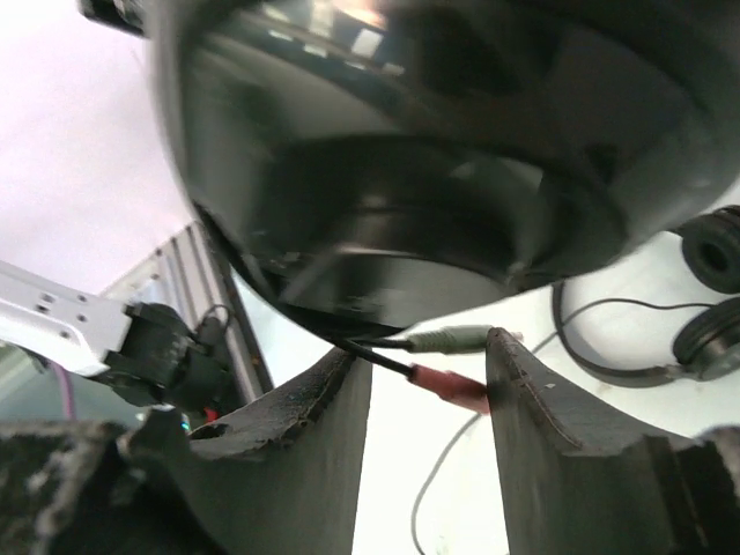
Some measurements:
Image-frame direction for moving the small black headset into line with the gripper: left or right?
left
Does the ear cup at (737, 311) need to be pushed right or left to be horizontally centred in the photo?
left
